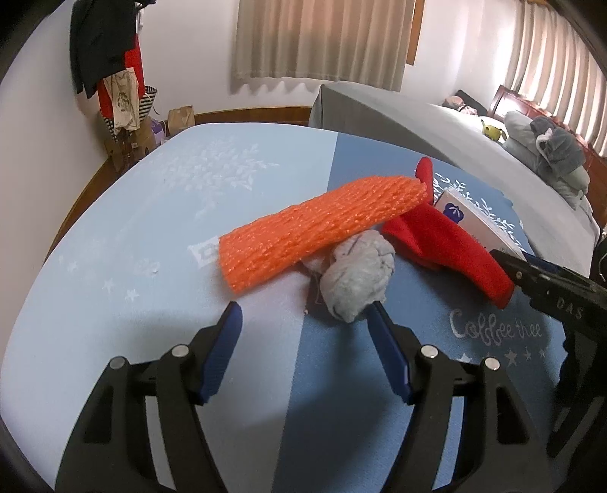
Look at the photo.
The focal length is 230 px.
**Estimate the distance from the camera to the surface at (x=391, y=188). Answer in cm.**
14.4

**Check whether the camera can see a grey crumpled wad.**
yes

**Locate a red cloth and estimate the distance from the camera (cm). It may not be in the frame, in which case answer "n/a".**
(x=448, y=247), 14.3 cm

